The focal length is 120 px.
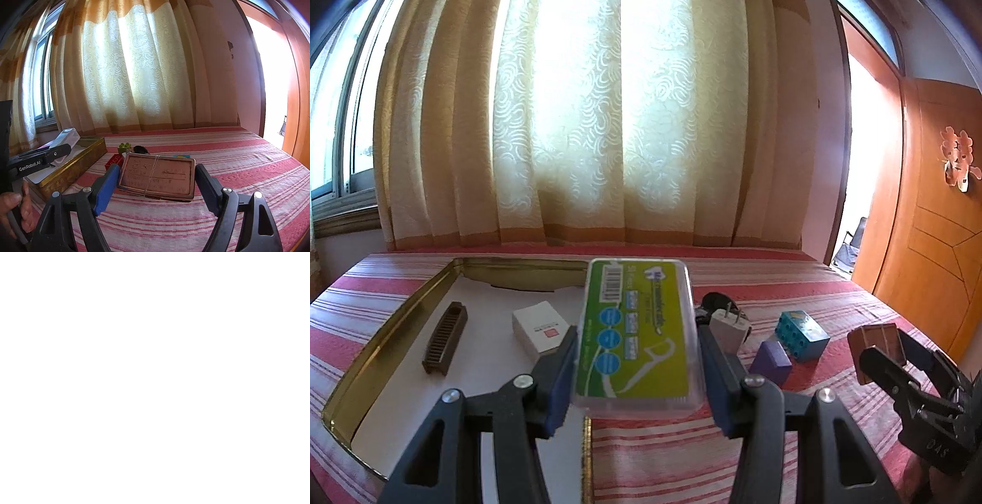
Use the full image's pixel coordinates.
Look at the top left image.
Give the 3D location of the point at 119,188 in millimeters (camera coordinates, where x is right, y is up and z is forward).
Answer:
(-35, -52, 100)

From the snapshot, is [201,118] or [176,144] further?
[201,118]

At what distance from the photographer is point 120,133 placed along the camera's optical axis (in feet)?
1.89

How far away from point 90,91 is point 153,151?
43.0 centimetres

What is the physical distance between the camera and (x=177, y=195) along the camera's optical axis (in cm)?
9.1

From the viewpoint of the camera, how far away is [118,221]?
133 mm

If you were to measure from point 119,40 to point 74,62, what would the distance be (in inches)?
11.05

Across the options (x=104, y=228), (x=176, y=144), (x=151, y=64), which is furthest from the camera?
(x=151, y=64)

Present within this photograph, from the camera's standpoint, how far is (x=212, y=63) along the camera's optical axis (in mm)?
427

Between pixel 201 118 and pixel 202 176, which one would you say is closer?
pixel 202 176

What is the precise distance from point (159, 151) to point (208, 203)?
282 millimetres

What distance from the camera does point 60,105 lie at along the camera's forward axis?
1.756ft

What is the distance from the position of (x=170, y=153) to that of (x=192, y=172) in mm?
230

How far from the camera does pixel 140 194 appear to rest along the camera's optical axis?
3.77 inches

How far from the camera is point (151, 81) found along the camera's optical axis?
18.95 inches

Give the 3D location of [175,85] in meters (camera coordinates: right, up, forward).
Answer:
(0.083, 0.215, 0.498)

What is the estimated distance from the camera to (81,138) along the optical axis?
412 millimetres
